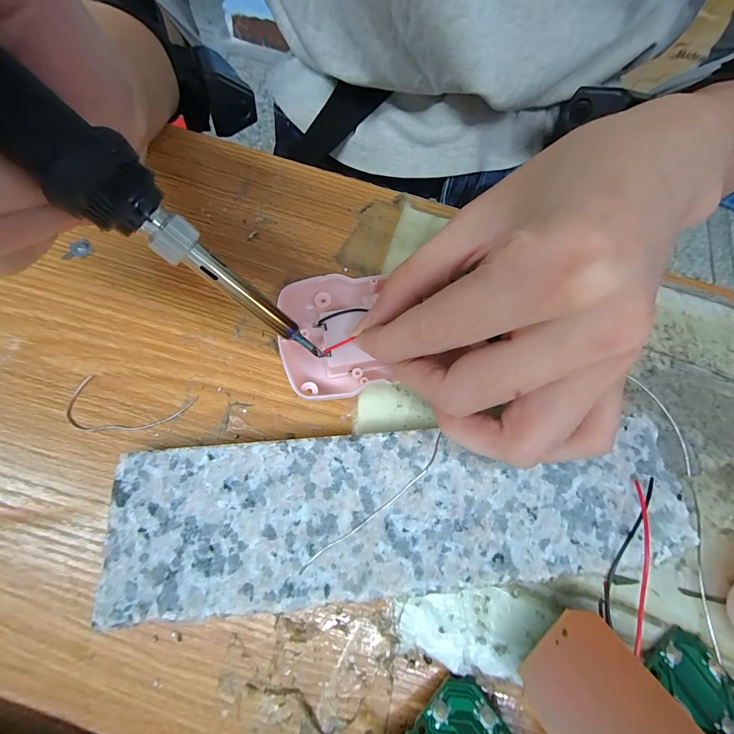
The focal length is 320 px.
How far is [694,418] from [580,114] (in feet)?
0.577

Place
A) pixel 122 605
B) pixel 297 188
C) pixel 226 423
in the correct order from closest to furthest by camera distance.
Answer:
pixel 122 605 → pixel 226 423 → pixel 297 188

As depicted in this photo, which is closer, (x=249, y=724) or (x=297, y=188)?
(x=249, y=724)

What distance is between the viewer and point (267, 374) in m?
0.146

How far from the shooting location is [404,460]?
0.405 feet

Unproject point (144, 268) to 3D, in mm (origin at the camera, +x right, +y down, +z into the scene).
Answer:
(-110, -48, 158)

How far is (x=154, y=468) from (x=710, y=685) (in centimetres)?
21.7

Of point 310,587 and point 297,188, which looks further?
point 297,188

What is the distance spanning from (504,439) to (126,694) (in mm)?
154

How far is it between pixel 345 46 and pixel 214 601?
0.923 ft

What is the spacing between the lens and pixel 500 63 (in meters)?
0.171

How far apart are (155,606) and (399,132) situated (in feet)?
0.973

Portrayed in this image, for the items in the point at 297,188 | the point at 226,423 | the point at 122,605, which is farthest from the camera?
the point at 297,188

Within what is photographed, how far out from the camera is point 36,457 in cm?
13.1

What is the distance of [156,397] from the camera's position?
140 mm

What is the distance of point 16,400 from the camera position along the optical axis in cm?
13.6

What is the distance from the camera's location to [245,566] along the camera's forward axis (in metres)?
0.110

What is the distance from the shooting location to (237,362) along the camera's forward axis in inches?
5.80

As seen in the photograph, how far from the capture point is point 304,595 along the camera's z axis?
0.108 metres

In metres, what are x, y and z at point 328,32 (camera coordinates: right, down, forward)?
(-0.023, -0.195, 0.187)

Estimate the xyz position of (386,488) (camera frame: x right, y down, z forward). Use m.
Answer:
(0.007, 0.045, 0.120)

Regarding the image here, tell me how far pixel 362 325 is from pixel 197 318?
84 mm

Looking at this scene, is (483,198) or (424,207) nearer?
(483,198)
